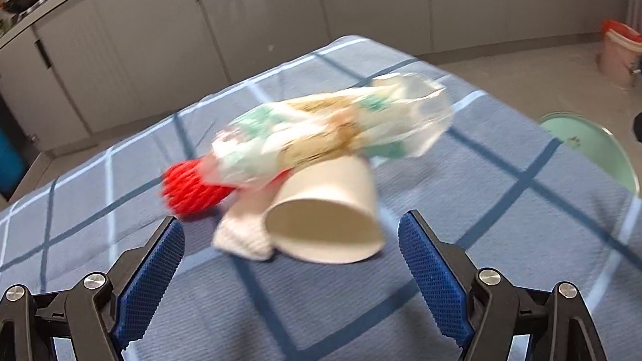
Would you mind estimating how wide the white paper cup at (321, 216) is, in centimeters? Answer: Around 6.6 cm, I'd say.
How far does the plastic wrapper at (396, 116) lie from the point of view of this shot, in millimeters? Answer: The camera is 174 mm from the plastic wrapper at (396, 116).
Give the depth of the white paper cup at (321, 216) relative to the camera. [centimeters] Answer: Around 16.9 cm.
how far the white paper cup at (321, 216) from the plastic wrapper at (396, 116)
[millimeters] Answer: The distance is about 72 mm.
